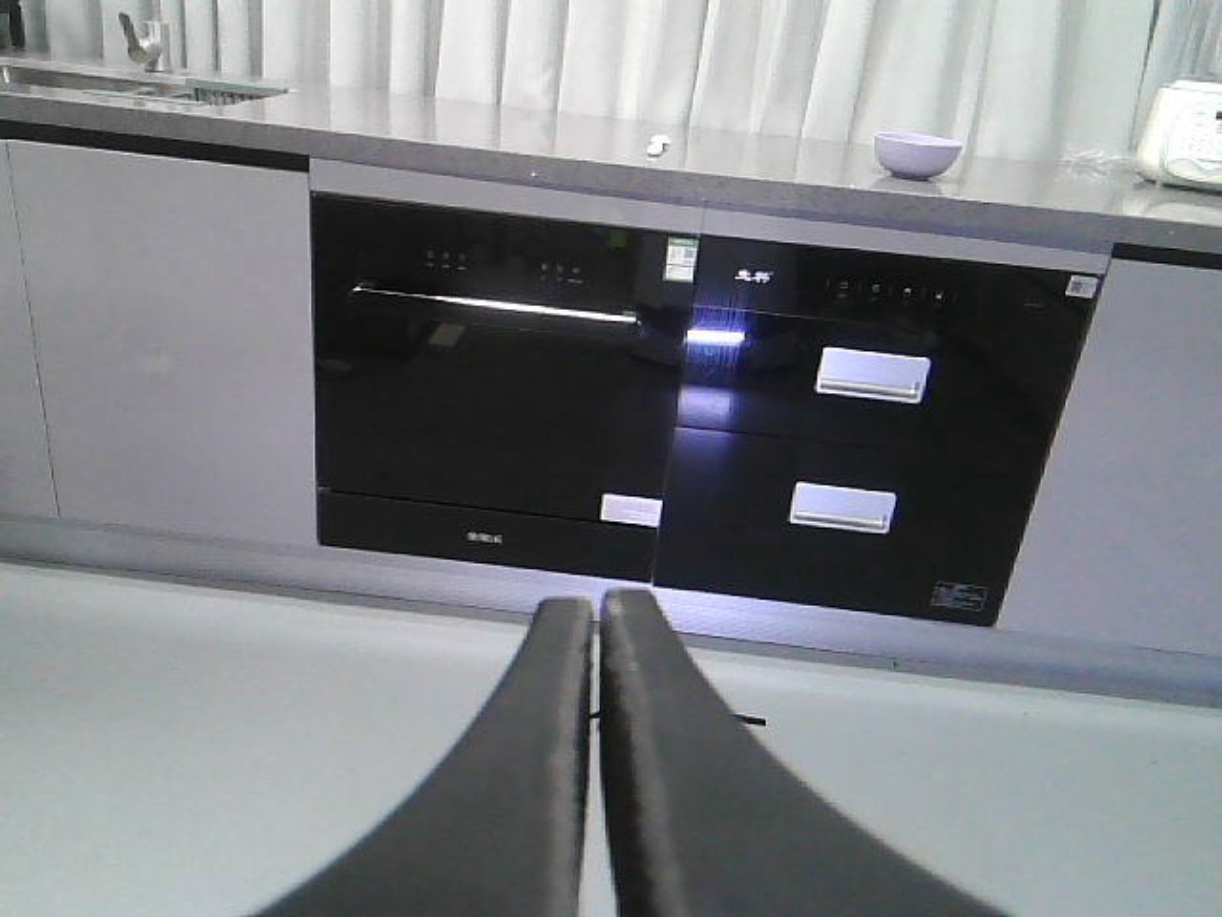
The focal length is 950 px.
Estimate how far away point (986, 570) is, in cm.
158.8
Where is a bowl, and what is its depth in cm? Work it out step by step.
Location: (905, 153)
Endpoints: (877, 155), (957, 155)
Size in the image = 957 - 877 = 80 px
Physical size ~ 11.5 cm
Depth = focal length * physical size / size in the image = 950 * 11.5 / 80 = 136.6 cm
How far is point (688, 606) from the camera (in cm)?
166.7
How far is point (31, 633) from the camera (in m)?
1.542
